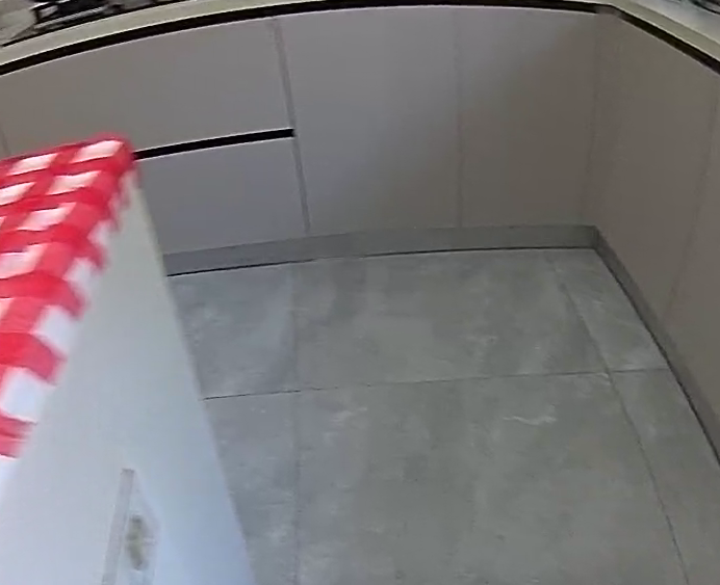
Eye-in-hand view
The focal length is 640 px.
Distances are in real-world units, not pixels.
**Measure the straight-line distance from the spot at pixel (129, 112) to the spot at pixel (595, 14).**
4.1 ft.

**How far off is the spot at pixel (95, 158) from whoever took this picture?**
1.6 ft.

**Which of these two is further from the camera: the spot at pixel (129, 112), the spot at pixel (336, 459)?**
The spot at pixel (129, 112).

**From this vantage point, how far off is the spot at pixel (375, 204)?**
6.0 ft.

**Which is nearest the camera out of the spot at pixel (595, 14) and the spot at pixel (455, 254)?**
The spot at pixel (595, 14).

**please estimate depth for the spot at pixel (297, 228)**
6.1 ft.

